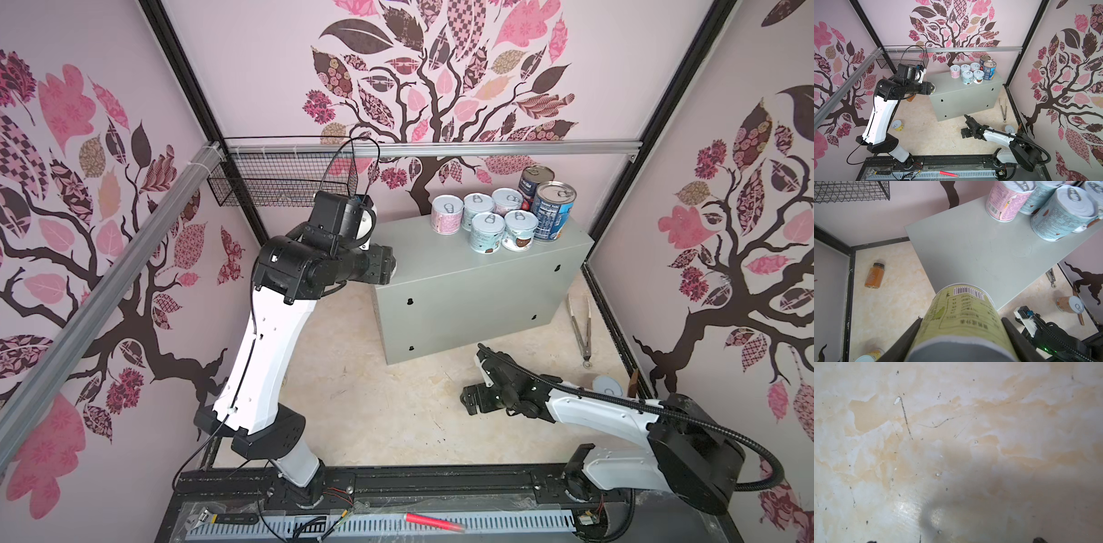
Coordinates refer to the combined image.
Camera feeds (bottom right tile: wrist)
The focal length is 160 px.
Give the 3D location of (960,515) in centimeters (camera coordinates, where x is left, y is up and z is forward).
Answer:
(-0.1, -4.2, 11.2)

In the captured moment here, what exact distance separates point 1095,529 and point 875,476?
6.13 inches

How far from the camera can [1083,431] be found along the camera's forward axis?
0.318 feet

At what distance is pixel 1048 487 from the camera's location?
0.10 metres

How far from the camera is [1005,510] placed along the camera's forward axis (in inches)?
4.15

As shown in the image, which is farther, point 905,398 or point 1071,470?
point 905,398

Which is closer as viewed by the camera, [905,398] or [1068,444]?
[1068,444]

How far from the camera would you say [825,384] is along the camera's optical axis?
0.482ft

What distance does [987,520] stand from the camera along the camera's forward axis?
0.11 meters

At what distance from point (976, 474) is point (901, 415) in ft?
0.24

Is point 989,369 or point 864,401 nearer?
point 989,369

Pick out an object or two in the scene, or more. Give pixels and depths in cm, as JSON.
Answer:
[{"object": "marbled floor", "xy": [955, 420], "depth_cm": 11.6}]

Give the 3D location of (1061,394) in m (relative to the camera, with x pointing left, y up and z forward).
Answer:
(-0.063, 0.033, 0.100)

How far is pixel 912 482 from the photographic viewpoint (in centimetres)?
12.2

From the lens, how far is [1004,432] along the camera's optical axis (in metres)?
0.11

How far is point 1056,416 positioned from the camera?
0.10 m

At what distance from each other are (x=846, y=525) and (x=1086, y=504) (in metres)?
0.18
